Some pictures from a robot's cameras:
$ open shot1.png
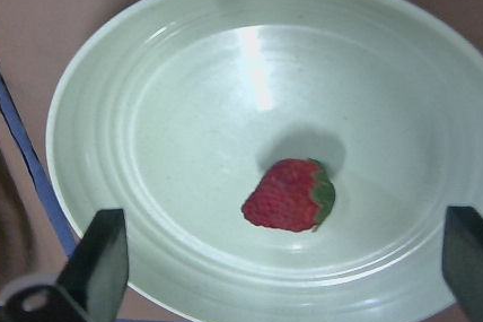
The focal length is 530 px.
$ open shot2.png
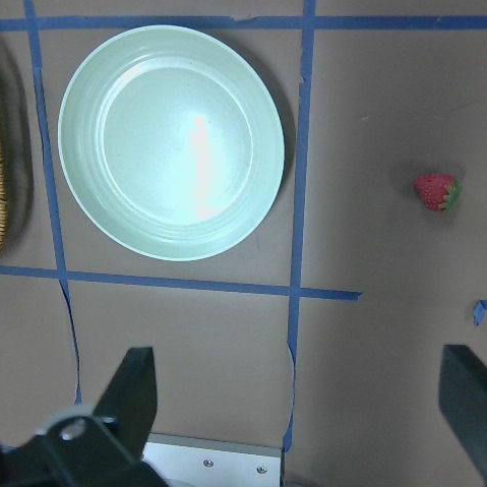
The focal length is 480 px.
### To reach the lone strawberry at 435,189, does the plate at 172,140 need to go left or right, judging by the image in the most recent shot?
right

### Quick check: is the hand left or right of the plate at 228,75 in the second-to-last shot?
right

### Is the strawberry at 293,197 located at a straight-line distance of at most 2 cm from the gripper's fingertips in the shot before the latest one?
no

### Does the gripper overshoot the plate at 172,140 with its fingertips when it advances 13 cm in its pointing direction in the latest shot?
no

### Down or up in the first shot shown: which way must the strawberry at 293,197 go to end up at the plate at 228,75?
up

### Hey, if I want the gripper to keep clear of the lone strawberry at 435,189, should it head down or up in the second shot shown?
down

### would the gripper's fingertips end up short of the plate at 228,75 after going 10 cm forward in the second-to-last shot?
no

